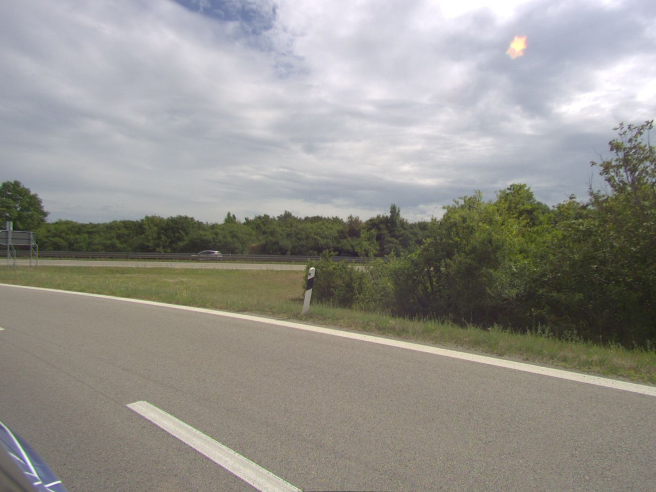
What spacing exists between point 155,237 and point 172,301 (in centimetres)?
5885

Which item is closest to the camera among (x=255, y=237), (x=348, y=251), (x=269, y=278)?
(x=269, y=278)

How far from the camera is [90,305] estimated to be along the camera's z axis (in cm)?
1168

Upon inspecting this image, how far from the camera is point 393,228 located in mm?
65270

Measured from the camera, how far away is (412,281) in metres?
13.9

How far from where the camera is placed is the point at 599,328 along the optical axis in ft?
30.1

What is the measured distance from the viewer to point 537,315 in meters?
10.0

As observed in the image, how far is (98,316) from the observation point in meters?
9.50

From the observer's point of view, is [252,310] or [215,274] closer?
[252,310]

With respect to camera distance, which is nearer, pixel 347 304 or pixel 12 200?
pixel 347 304

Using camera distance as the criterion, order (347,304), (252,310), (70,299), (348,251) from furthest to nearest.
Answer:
1. (348,251)
2. (347,304)
3. (70,299)
4. (252,310)

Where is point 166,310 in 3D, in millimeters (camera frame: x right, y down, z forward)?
(-3984, 1565, 10313)

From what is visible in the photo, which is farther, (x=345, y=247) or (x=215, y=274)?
(x=345, y=247)

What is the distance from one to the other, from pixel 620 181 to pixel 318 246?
54690 mm

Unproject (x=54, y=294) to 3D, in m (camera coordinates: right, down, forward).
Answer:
(-9.46, 1.63, 14.58)

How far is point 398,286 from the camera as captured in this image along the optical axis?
47.0 feet

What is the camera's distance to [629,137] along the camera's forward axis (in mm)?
9194

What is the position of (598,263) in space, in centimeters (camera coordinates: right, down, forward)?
(658, 41, 970)

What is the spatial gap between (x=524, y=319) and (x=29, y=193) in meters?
85.8

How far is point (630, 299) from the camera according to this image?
8.51 metres

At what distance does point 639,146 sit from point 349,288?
10.8m

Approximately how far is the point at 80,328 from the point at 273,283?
62.7 feet

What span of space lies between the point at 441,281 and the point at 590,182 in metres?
4.99
